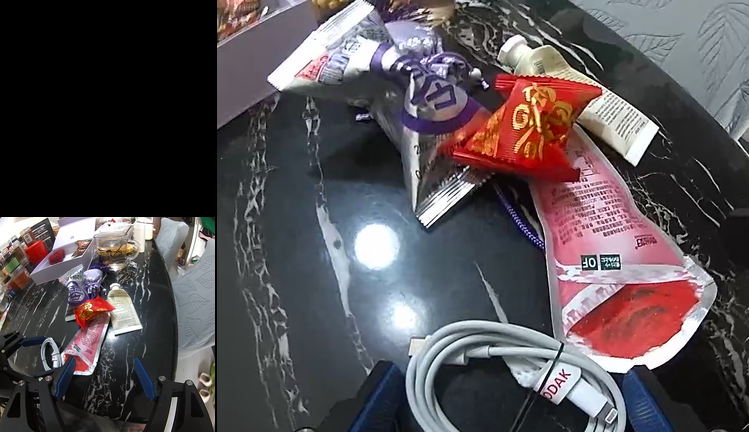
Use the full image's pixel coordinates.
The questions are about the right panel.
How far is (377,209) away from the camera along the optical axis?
15.6cm

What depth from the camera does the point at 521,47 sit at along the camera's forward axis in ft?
0.635

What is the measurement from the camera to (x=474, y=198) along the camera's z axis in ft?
0.526

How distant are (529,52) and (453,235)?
12.0 centimetres

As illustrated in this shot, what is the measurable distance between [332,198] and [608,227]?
127 mm

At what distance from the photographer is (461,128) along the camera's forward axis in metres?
0.149

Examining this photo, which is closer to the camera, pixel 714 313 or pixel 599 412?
pixel 599 412

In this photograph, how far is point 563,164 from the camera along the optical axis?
13.7 centimetres

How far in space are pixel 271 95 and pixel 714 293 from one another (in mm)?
292

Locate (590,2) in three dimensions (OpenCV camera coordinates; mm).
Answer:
(177, -386, 511)

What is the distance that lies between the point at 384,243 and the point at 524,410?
0.292 feet

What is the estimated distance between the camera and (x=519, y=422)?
0.108 m

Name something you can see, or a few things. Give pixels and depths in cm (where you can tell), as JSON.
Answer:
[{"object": "black marble table", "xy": [227, 258], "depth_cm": 14.0}, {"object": "coiled white cable", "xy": [516, 406]}]

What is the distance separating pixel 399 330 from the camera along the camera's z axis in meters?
0.126

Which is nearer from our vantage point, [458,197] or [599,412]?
[599,412]

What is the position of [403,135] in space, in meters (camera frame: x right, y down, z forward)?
(-0.034, -0.035, 0.146)

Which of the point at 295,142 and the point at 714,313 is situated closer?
the point at 714,313

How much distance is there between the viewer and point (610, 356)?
110mm
